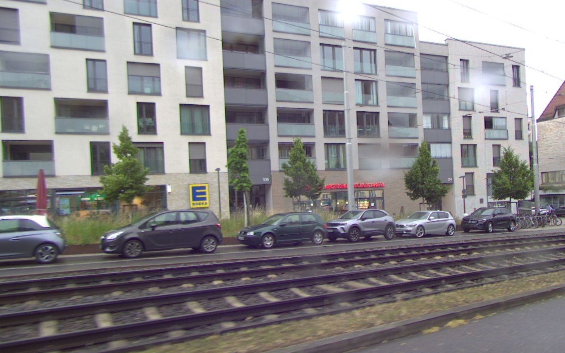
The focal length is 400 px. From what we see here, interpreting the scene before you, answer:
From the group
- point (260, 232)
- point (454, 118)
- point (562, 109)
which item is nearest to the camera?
point (260, 232)

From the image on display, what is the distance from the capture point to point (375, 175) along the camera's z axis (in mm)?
37512

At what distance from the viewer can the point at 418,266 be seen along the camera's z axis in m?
9.45

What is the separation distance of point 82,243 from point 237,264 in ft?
26.2

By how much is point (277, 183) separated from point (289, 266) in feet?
81.2

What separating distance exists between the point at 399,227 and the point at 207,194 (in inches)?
642

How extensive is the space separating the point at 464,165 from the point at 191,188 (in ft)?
91.4

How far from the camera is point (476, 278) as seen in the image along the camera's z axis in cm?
804

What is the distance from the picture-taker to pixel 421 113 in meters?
40.3

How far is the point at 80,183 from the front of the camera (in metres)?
29.4

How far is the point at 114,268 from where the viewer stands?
9.17 metres

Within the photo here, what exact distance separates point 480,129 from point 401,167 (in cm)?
1671

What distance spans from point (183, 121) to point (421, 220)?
64.5 feet

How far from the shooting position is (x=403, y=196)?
126 ft

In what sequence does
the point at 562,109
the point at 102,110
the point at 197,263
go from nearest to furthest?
the point at 197,263 → the point at 102,110 → the point at 562,109

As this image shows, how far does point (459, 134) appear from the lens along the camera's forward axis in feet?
135

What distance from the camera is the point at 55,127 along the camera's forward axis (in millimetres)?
28889

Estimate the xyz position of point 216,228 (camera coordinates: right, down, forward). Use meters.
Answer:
(-2.51, 1.92, 15.39)

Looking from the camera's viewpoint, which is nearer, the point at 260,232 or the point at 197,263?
the point at 197,263

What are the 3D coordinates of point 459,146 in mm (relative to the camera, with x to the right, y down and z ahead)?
(18646, -3044, 41647)

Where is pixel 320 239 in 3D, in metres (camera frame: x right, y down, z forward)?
(1.72, 2.73, 18.02)

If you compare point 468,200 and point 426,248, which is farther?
point 468,200

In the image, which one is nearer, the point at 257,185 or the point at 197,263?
the point at 197,263
